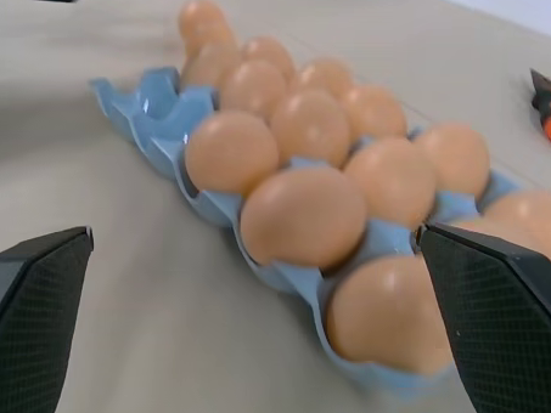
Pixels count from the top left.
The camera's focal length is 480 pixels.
In this image, the depth of the carton at (144, 123) is roughly 10 inches.
From the lens, the spot at (204, 165) is about 8 inches away.
Straight-line distance, the spot at (479, 395) to the carton at (144, 123): 8 inches.
Given the spot at (479, 395) and the spot at (309, 266), the farther one from the lens is the spot at (309, 266).
Between the spot at (380, 272) and the spot at (404, 219), the one more in the foreground is the spot at (380, 272).
In camera coordinates, the spot at (350, 389) has a depth of 7 inches.
The spot at (187, 322) sits 7 inches from the camera.
